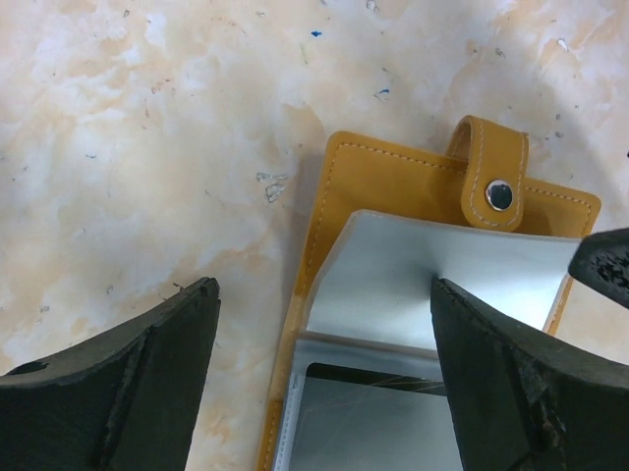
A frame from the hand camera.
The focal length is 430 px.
Estimate the real-world distance between the holder at pixel (371,186) and the spot at pixel (449,88). Reply in plain English.
Answer: 6.4 cm
How far does the holder at pixel (371,186) lie from the point of view of this shot? Reply in plain English.
Answer: Depth: 14.1 cm.
Camera-to-spot at pixel (62,341) range? Reply in plain English.
Answer: Maybe 14.9 cm.
What is the distance between the spot at pixel (300,183) and the spot at pixel (72,411), measured point to point? Reply in plain English.
Answer: Estimated: 11.2 cm.
In this picture, how far from the camera is the spot at pixel (170,163)? Reply in plain English.
Answer: About 15.5 cm from the camera.
Which one is more in the foreground, the spot at pixel (72,411) or the spot at pixel (300,183)? Reply in plain English.
Answer: Looks like the spot at pixel (72,411).
Camera-to-spot at pixel (449,88) range? Reply in plain English.
Answer: Its depth is about 17.1 cm.
